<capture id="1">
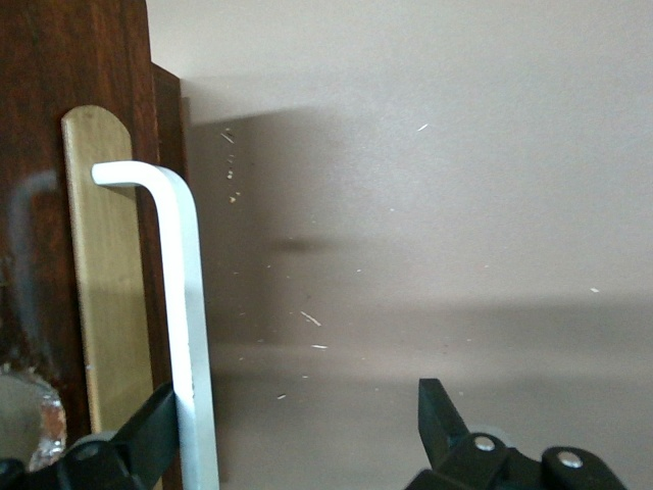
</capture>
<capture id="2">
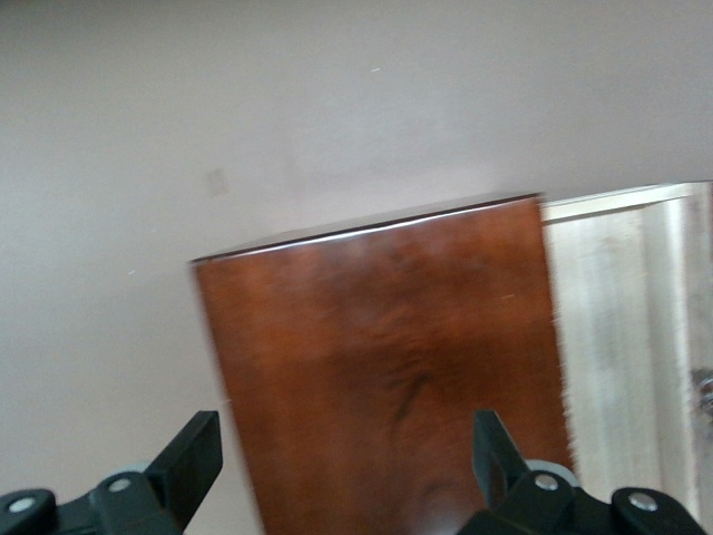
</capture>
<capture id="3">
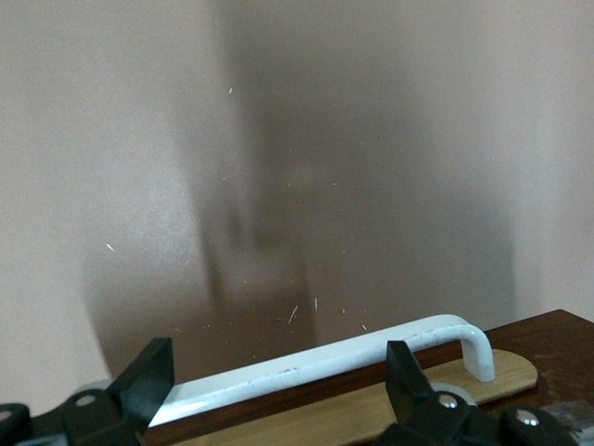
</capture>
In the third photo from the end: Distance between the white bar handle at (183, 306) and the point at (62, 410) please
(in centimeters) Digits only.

6.6

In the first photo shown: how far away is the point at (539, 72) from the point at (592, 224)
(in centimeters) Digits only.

9.6

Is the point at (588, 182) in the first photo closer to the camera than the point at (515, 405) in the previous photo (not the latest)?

yep

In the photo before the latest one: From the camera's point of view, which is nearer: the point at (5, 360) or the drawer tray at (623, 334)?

drawer tray at (623, 334)

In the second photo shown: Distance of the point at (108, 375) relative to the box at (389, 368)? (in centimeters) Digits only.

46.0

